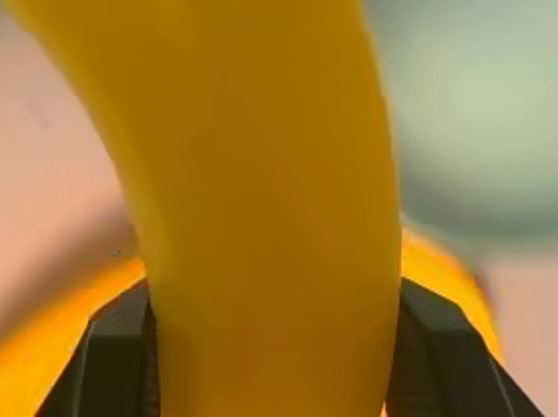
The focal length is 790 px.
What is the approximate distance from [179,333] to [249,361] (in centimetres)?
1.1

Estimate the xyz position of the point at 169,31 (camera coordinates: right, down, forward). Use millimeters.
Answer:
(-12, -19, 84)

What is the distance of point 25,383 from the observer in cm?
19.7

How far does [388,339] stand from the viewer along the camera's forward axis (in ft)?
0.361

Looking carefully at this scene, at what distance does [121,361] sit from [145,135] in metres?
0.028

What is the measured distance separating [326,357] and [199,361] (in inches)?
0.67

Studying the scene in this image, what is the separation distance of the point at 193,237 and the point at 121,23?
28mm

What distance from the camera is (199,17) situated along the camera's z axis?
0.084 m

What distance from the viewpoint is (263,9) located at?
0.086m

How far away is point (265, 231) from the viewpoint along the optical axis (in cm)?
9.7

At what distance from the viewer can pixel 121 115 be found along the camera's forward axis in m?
0.092

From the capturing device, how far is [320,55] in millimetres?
91

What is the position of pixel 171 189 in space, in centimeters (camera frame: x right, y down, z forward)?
(-1.3, -0.2, 9.5)

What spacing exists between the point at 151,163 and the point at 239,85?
1.5 centimetres

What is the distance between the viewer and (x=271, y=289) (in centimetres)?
10.0

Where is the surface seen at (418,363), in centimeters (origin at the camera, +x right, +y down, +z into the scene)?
(1.8, 2.0, 10.4)

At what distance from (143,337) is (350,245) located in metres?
0.030

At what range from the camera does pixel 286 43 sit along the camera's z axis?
88mm
